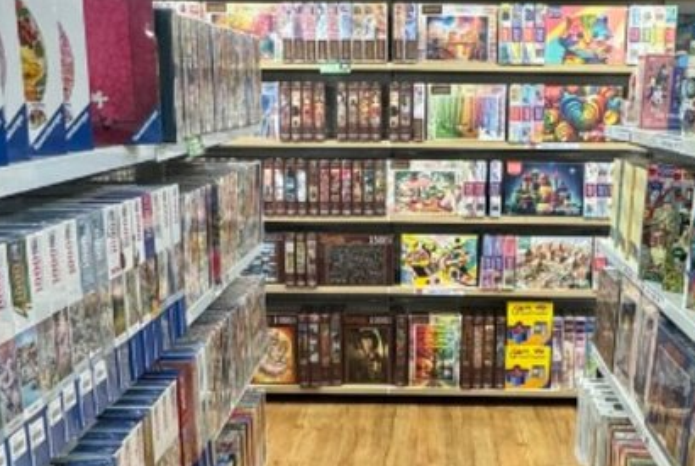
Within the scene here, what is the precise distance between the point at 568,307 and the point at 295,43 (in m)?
2.04

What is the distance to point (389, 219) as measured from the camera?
4899 millimetres

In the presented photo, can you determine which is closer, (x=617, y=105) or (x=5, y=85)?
(x=5, y=85)

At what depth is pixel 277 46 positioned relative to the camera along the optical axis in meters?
4.83

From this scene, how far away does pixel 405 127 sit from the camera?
4856 mm

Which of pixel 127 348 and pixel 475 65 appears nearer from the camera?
pixel 127 348

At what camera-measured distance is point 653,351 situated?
2.59 metres

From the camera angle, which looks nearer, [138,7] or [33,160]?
[33,160]

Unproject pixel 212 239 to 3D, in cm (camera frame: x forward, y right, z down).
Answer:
(264, -38, 2)

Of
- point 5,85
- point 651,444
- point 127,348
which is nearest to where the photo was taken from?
point 5,85

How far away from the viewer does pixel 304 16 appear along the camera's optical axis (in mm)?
4809

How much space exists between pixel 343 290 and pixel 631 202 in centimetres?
229

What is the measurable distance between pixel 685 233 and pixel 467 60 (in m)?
2.52

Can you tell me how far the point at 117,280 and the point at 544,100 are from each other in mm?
3379

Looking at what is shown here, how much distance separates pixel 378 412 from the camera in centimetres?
489

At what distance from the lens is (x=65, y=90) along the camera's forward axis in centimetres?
164

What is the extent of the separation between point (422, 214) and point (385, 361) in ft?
2.70

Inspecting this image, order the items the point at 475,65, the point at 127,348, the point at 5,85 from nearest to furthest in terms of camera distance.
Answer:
the point at 5,85
the point at 127,348
the point at 475,65

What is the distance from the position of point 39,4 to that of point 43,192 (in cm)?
60

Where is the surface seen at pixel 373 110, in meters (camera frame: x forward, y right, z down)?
(4.86, 0.14, -0.63)

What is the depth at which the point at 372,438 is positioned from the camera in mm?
4499

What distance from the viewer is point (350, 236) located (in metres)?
4.98

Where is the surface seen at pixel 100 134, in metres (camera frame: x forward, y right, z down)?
(1.91, -0.49, -0.19)
